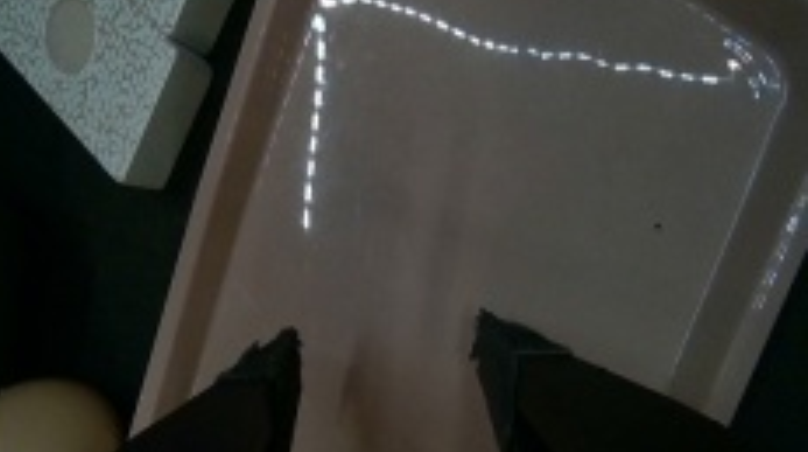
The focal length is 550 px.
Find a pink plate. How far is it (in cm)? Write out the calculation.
Location: (505, 222)
Opposite edges: (199, 200), (750, 370)
Size in the image = sqrt((750 - 199)^2 + (370 - 200)^2) = 577 px
Physical size: about 14.9 cm
Distance from the camera = focal length * physical size / size in the image = 550 * 14.9 / 577 = 14.2 cm
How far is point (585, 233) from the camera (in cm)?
14.2
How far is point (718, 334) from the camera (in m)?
0.132
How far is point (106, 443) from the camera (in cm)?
16.6
